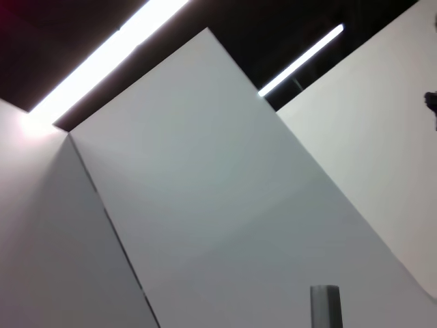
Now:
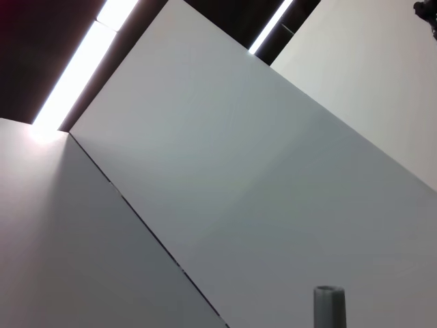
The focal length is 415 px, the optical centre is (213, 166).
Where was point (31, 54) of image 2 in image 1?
[47, 45]
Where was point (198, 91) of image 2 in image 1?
[206, 125]
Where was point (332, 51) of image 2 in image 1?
[336, 115]
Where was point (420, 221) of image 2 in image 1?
[395, 307]
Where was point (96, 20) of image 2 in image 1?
[119, 30]
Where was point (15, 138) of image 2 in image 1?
[15, 126]
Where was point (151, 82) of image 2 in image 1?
[163, 105]
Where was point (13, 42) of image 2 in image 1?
[34, 29]
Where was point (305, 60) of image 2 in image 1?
[309, 117]
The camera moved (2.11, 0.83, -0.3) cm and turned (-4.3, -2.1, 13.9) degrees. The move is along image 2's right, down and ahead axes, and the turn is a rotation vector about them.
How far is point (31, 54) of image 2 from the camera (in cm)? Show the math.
In image 1: (47, 45)
Lens distortion: small
Without the rotation = (47, 45) rotated by (4.3, 2.1, -13.9) degrees = (33, 55)
Shift in x = 33 - 31 = 2 px, too small to triangulate
Estimated depth ≈ 296.2 cm
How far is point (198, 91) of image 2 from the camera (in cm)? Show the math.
In image 1: (206, 125)
Lens distortion: small
Without the rotation = (206, 125) rotated by (4.3, 2.1, -13.9) degrees = (208, 95)
Shift in x = 208 - 198 = 10 px
Pixels from centre = 208 - 213 = -5 px
Depth = (focal length × move right - pixels from centre × move ahead) / shift = (415 × 2.11 - (-5) × (-0.3)) / 10 = (875.65 - 1.5) / 10 = 874.15 / 10 = 87.4 cm
